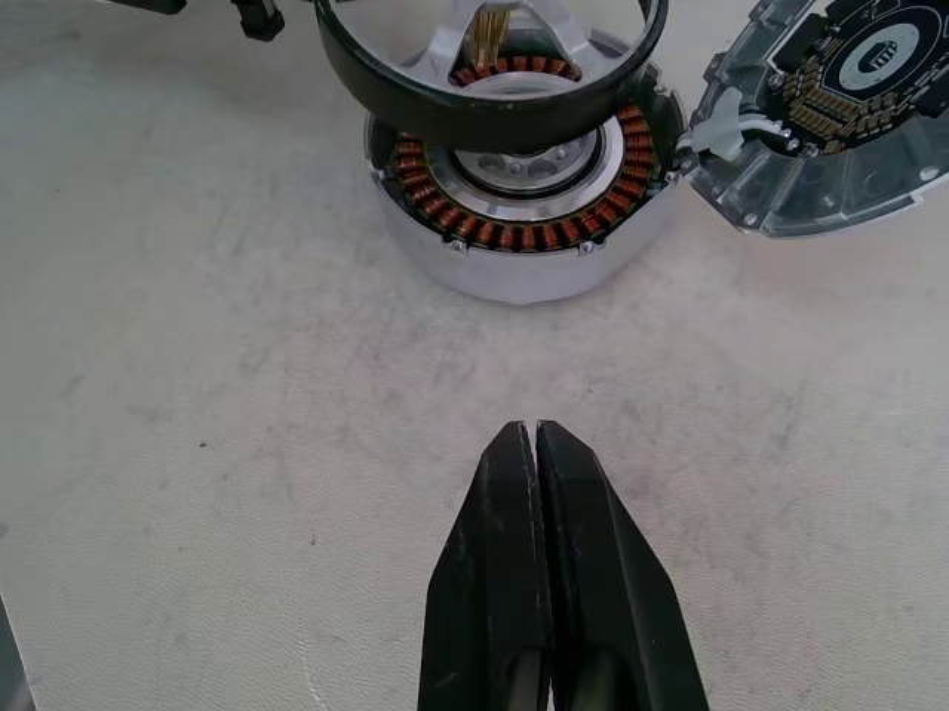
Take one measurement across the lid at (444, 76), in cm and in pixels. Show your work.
True size ~ 6.8 cm
Edges: (340, 76), (638, 76)
Size in the image = 638 - 340 = 298 px
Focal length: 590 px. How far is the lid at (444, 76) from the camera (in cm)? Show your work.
Depth = focal length * true size / size in the image = 590 * 6.8 / 298 = 13.5 cm
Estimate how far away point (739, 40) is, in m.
0.154
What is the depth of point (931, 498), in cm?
14.8
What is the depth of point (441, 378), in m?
0.168
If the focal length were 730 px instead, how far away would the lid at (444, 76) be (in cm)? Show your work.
Depth = focal length * true size / size in the image = 730 * 6.8 / 298 = 16.7 cm
